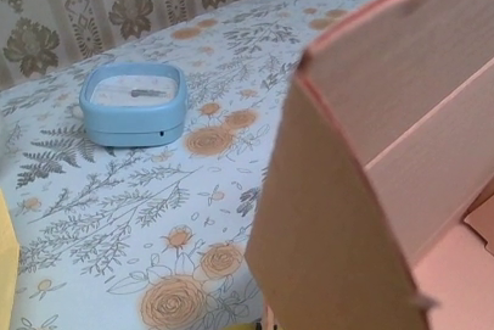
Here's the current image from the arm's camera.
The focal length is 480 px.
If I add a logo on one half, which half makes it overlap the alarm clock, left or right?
Left

If the robot turns its camera a little to the left, does the alarm clock move toward the middle of the view?
Yes

